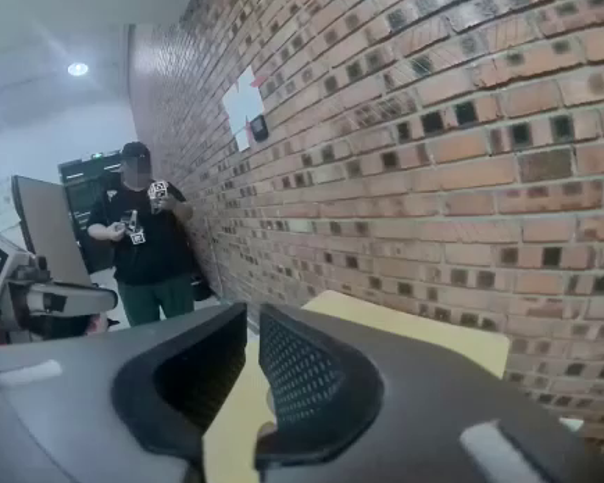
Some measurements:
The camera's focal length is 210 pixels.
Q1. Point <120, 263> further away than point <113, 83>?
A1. no

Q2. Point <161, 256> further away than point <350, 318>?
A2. yes

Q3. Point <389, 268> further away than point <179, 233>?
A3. no

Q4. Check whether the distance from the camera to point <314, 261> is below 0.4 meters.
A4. no

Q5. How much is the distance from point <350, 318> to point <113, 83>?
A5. 6.854 meters

